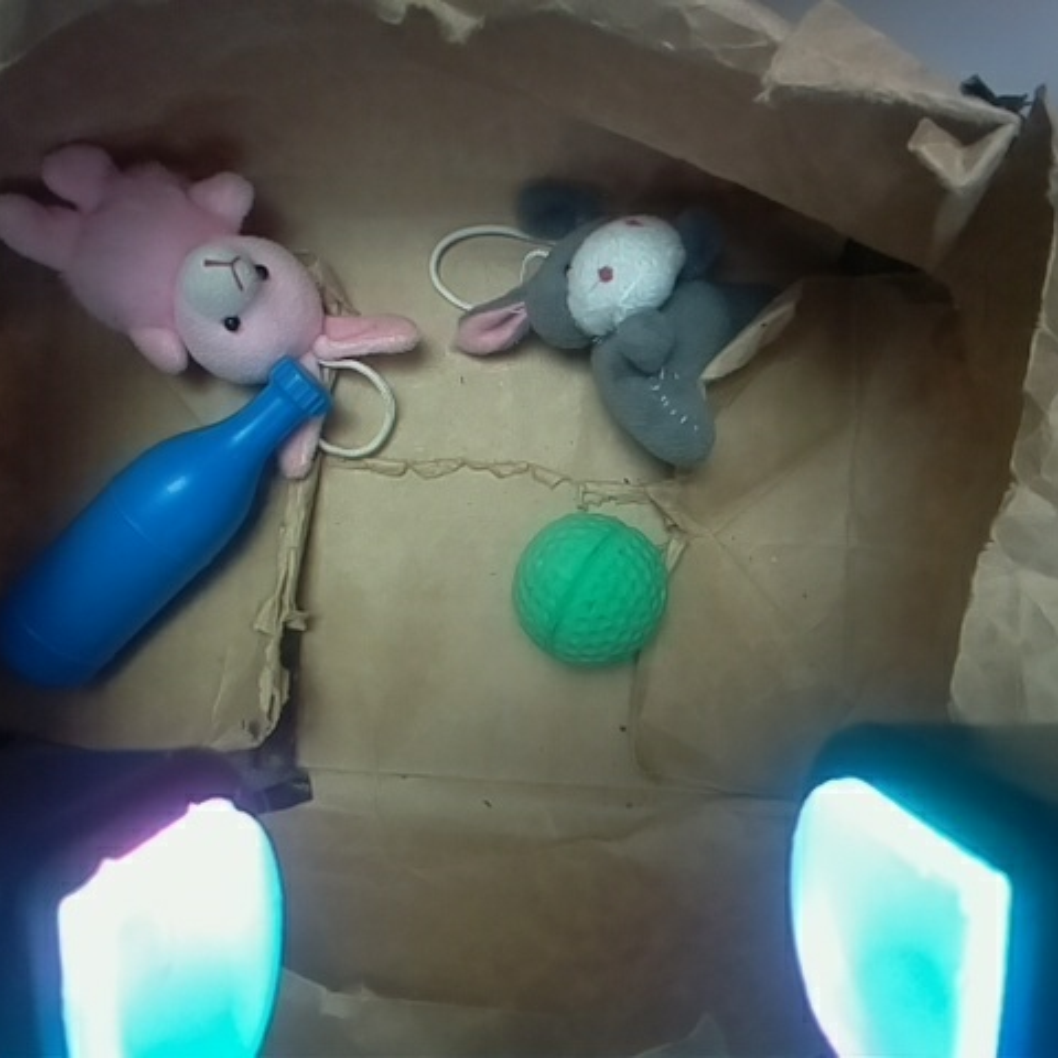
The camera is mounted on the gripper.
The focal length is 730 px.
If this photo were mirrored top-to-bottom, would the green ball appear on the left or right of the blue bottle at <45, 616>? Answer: Right.
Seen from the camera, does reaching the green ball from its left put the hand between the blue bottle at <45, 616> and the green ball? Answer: Yes.
